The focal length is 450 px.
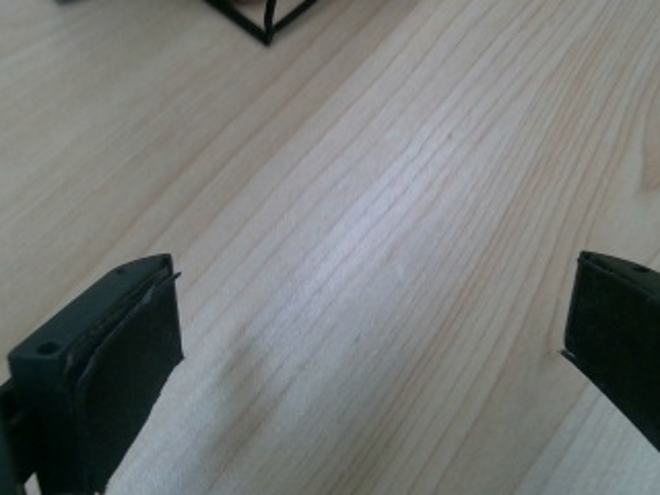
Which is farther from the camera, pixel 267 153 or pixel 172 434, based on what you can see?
pixel 267 153

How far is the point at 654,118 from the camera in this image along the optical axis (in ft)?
0.540

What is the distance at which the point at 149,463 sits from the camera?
0.126 m

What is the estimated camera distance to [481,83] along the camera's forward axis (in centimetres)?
17.0

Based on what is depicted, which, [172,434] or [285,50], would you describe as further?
[285,50]

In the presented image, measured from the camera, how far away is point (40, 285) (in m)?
0.143

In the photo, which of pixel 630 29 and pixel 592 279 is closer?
pixel 592 279

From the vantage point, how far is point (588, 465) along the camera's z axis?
0.412 ft

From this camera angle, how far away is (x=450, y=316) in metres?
0.140

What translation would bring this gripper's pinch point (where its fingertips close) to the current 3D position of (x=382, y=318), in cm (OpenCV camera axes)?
(0.8, 1.5, 2.6)

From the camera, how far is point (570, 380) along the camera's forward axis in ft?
0.437

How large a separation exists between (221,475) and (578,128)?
166mm

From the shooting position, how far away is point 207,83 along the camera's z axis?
0.558 feet

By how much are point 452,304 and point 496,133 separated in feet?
0.218

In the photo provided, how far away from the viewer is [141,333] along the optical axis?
75 millimetres

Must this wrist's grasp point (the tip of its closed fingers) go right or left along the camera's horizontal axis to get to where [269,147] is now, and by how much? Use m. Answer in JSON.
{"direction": "left", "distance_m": 0.030}

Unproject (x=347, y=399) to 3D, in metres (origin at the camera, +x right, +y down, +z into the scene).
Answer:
(0.005, 0.045, 0.132)

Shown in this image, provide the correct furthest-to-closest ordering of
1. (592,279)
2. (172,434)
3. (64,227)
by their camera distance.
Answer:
(64,227), (172,434), (592,279)

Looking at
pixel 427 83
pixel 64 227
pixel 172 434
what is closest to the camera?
pixel 172 434

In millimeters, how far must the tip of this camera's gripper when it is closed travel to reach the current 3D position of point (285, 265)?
39

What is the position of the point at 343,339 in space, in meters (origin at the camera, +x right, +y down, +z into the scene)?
(0.004, 0.028, 0.138)

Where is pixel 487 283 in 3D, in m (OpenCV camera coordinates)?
(0.050, 0.012, 0.143)

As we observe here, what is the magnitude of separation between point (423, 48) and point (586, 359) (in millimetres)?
133

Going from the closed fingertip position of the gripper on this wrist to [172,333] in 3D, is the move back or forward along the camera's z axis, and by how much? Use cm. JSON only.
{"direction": "back", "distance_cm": 2.7}

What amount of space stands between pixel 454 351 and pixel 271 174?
0.084 metres

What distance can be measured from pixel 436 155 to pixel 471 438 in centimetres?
9.3

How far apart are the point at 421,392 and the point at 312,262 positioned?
52mm
